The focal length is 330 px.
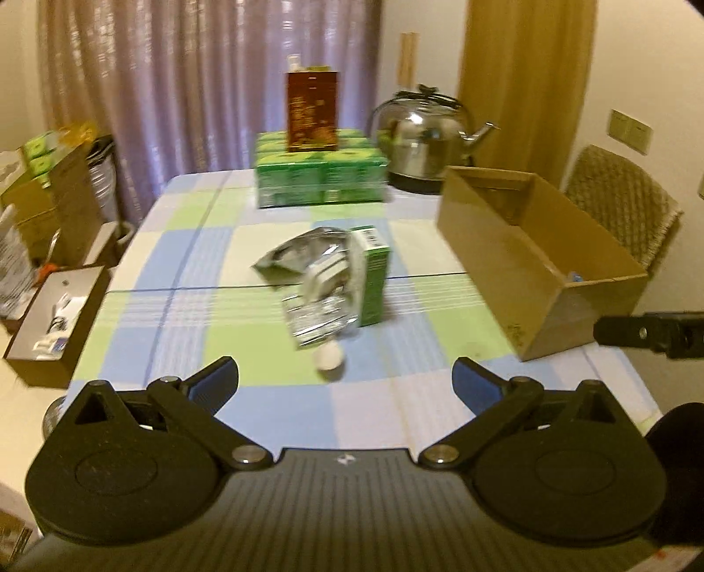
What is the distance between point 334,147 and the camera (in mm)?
642

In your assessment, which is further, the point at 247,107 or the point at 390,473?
the point at 247,107

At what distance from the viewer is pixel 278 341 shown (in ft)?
1.28

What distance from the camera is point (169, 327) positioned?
39.2 cm

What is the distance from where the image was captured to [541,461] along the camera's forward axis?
0.05 m

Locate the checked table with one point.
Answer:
[198,273]

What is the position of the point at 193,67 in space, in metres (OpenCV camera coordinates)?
(-0.687, -0.963, 1.143)

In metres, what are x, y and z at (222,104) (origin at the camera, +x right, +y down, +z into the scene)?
(-0.589, -0.843, 1.334)

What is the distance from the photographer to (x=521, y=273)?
36.5 centimetres

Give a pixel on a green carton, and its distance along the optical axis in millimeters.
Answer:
(373,282), 371 millimeters

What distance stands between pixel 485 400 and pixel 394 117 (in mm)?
705

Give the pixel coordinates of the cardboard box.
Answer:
(497, 260)

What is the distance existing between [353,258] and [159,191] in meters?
1.55

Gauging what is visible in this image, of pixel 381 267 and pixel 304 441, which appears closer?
pixel 304 441

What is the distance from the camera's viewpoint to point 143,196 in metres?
1.50

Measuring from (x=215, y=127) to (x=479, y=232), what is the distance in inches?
55.82

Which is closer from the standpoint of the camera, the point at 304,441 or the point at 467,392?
the point at 467,392

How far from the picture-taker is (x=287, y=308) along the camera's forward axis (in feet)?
1.37

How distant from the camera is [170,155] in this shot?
1.38m

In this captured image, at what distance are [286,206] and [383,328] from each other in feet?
1.16
